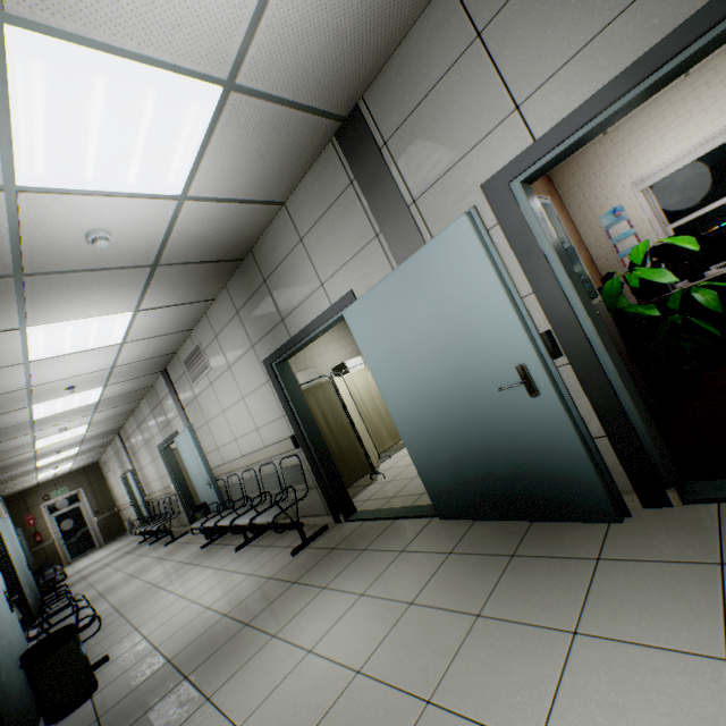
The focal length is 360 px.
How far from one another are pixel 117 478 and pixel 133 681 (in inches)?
515

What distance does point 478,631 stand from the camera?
183cm

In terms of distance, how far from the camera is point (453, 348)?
254 cm

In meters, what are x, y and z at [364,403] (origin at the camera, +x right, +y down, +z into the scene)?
(0.03, 0.73, 6.60)

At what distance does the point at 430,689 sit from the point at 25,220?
11.7ft

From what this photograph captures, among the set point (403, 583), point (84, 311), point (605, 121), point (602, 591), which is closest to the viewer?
point (602, 591)

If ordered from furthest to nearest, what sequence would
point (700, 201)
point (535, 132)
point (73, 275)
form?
point (700, 201), point (73, 275), point (535, 132)

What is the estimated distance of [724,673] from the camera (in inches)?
47.2

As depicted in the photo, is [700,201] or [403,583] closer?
[403,583]

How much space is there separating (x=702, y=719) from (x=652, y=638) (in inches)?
12.4

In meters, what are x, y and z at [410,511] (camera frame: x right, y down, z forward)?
(0.47, 1.49, 3.66)

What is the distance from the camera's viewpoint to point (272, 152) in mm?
2803

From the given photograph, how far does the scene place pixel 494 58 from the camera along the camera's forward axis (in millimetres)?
2072

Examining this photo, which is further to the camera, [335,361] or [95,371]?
[335,361]

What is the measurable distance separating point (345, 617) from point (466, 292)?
91.5 inches

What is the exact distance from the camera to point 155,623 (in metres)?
3.94

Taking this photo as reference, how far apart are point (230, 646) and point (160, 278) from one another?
3408 millimetres

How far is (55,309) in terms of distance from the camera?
348cm

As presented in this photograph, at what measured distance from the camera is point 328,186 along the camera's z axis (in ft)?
10.3

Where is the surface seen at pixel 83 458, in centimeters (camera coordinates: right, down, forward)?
(-1003, 344, 1302)

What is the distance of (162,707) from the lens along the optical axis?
95.3 inches

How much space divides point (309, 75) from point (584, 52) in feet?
5.10

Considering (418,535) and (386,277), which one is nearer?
(386,277)
